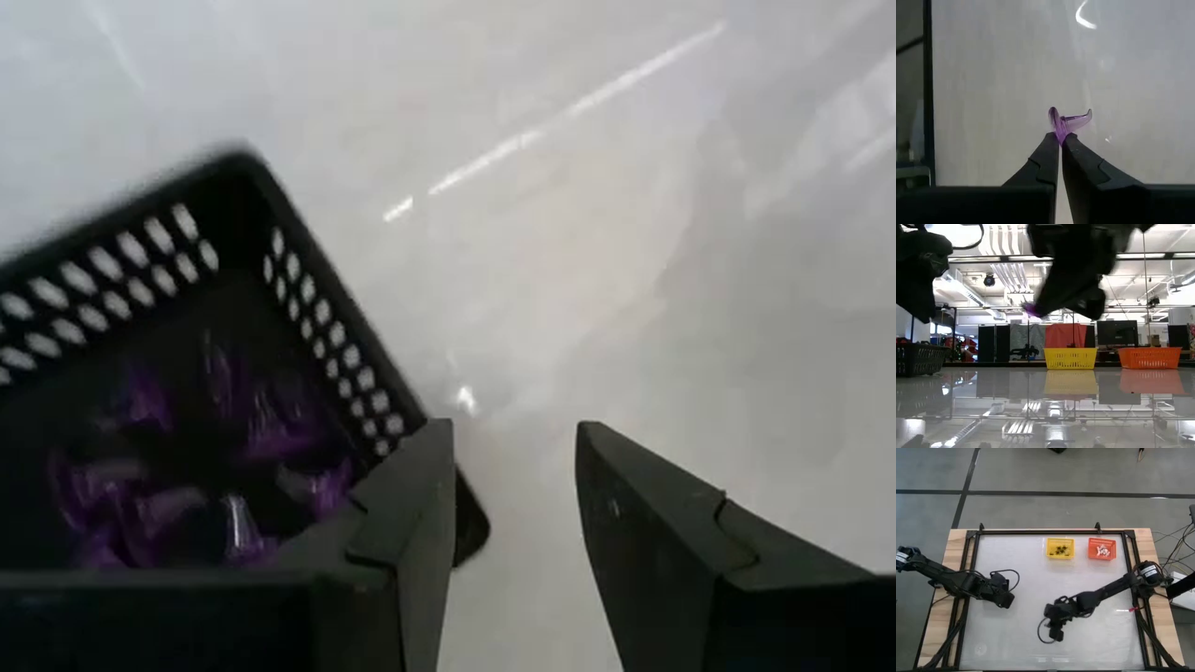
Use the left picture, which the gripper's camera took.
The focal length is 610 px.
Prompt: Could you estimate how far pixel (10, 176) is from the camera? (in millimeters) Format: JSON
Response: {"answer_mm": 180}

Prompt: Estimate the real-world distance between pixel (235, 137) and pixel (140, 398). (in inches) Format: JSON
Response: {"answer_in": 3.4}

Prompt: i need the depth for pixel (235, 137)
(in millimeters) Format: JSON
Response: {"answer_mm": 195}

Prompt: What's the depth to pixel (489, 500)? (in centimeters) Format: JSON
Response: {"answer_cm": 20.5}

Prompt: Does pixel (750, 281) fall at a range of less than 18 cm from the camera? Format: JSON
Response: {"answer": false}

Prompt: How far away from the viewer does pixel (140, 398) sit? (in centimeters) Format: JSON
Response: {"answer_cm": 18.0}

